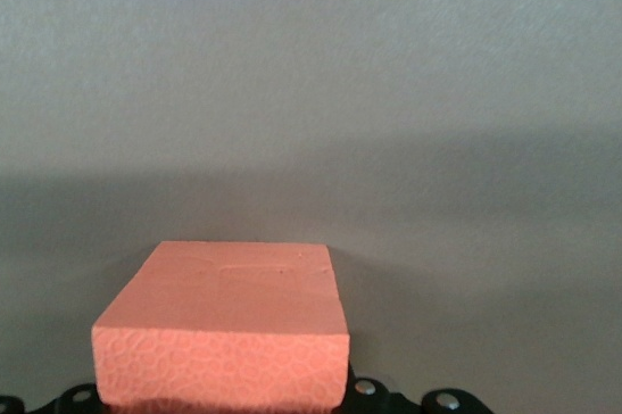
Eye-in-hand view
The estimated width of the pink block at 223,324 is 5.8 cm.
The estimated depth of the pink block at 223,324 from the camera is 10.1 cm.
